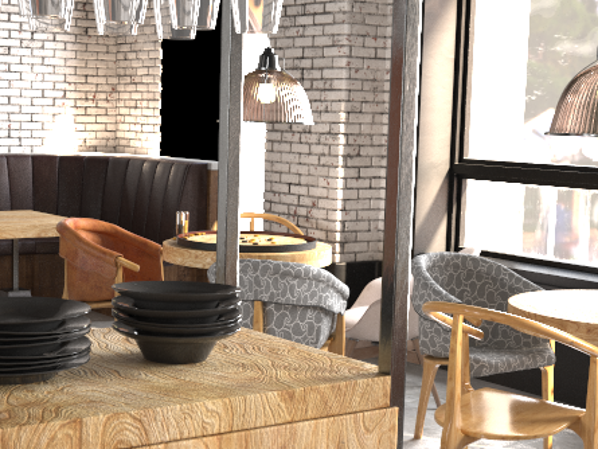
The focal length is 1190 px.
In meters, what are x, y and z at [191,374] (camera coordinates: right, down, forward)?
(-0.20, 0.28, 2.22)

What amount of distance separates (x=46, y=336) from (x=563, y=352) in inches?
193

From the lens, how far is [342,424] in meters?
2.20

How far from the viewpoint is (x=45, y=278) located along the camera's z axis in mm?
9186

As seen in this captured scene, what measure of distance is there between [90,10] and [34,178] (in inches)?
66.8

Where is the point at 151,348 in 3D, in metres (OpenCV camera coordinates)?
(-0.29, 0.24, 2.30)

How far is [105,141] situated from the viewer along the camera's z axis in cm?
1052

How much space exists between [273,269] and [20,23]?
570 centimetres

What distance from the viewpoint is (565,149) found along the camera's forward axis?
6935mm

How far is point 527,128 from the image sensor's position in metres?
7.16

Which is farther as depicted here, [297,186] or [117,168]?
[117,168]

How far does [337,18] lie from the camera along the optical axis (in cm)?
751

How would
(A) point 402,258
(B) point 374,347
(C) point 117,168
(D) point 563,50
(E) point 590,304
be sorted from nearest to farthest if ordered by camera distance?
(A) point 402,258 < (E) point 590,304 < (B) point 374,347 < (D) point 563,50 < (C) point 117,168

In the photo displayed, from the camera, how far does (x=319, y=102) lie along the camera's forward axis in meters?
7.68

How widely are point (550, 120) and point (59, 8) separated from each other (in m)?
5.40

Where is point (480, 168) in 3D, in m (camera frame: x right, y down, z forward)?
(1.10, -0.34, 7.35)

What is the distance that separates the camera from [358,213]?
7674mm

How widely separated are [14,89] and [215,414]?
8.37 meters

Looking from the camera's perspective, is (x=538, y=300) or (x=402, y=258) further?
(x=538, y=300)

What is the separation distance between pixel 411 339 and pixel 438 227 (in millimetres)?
1357

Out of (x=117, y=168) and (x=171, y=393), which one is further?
(x=117, y=168)

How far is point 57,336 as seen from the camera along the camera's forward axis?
6.75 ft

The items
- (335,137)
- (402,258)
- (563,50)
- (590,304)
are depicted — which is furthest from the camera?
(335,137)
